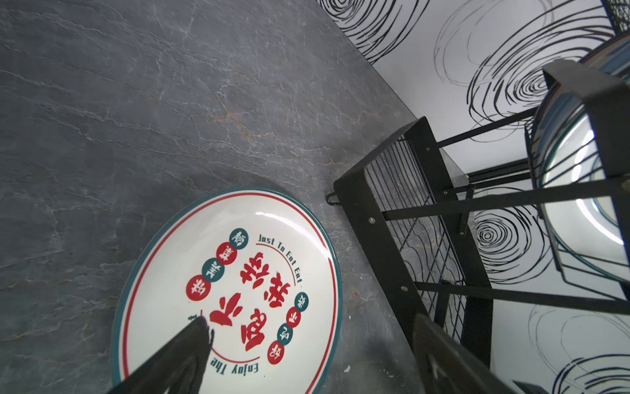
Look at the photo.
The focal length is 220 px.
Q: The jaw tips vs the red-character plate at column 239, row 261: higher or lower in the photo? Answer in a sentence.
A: In the photo, the jaw tips appear lower than the red-character plate at column 239, row 261.
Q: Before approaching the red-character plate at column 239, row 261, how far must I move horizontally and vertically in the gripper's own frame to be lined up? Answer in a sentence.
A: Move the gripper 2.7 inches to the left and 2.1 inches down.
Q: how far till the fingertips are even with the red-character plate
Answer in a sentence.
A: Projected onto the approach axis, the distance from the fingertips to the red-character plate comes to 3.8 inches.
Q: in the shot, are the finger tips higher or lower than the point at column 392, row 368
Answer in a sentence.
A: The finger tips are higher in the shot.
